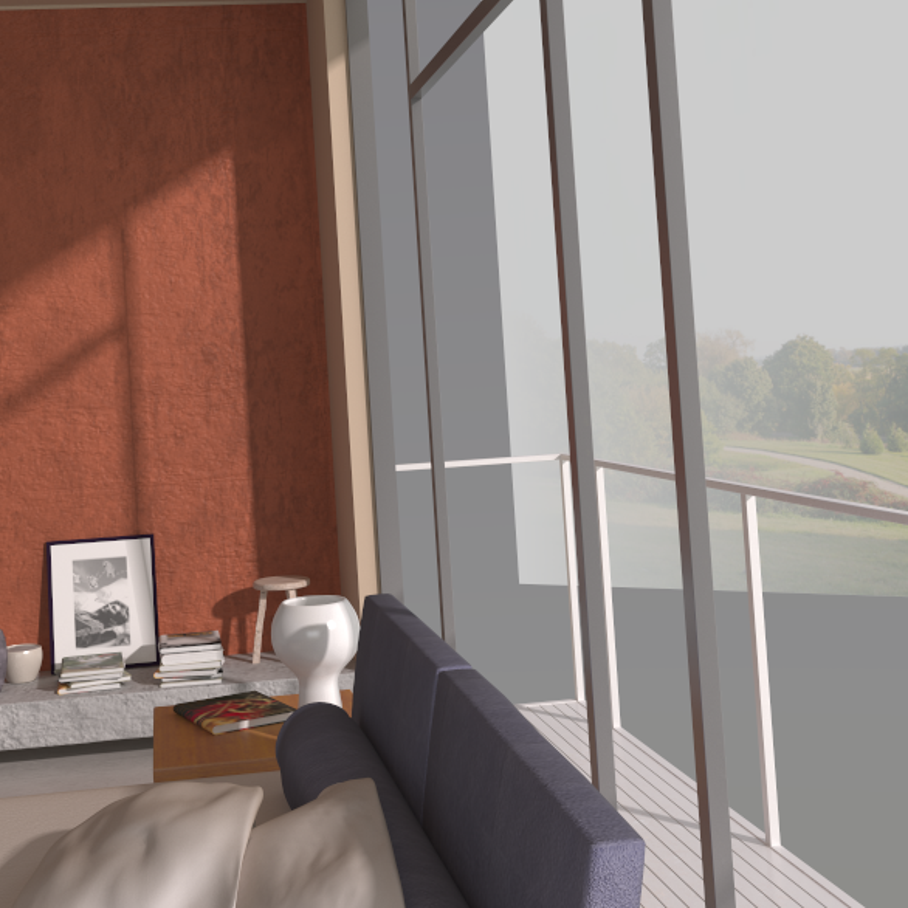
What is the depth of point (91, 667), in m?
5.573
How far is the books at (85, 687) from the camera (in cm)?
557.8
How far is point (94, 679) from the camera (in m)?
5.580
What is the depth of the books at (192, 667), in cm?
558.8
